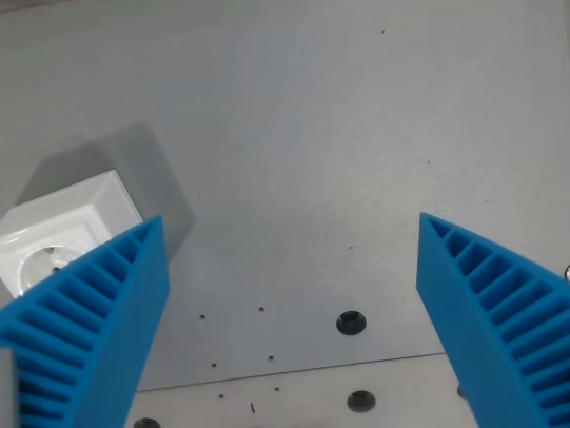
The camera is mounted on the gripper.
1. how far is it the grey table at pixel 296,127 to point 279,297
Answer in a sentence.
The distance of the grey table at pixel 296,127 from point 279,297 is about 105mm.
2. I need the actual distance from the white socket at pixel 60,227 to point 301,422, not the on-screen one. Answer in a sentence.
The distance from the white socket at pixel 60,227 to point 301,422 is 208mm.
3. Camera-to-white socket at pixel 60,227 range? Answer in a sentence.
From the look of it, the white socket at pixel 60,227 is 305mm from the camera.
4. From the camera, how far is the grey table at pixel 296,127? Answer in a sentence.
The depth of the grey table at pixel 296,127 is 334mm.
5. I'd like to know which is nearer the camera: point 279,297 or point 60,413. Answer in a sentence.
Comparing point 279,297 with point 60,413, the nearer to the camera is point 60,413.
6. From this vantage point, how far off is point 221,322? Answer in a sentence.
The depth of point 221,322 is 384mm.
